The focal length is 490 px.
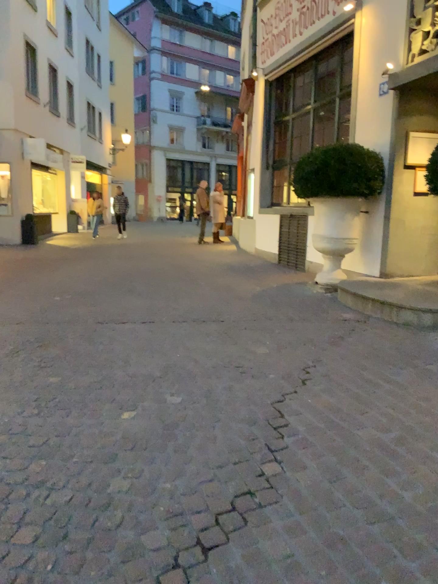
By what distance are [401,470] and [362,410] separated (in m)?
0.60

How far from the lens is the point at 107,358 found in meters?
3.87

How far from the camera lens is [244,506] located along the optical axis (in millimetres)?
2006

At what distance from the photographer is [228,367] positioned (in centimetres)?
356

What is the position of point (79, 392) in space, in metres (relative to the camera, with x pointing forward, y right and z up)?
(3.25, -0.93, -0.71)

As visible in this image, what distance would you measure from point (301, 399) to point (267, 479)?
2.80ft

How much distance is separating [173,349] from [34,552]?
7.43 feet

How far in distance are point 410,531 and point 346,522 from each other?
229mm

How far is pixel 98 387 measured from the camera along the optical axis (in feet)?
10.8

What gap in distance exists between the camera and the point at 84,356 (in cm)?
396

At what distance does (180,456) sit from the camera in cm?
241

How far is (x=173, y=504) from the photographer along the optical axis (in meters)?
2.05

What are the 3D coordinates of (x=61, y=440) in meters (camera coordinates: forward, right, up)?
(2.64, -0.85, -0.84)

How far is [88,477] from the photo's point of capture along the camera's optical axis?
2.29 meters

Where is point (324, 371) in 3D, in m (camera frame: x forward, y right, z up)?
(3.37, 0.73, -0.60)

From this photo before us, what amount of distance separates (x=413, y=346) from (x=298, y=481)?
2.05 meters

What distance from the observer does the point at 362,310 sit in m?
4.79

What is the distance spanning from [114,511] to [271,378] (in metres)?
1.53
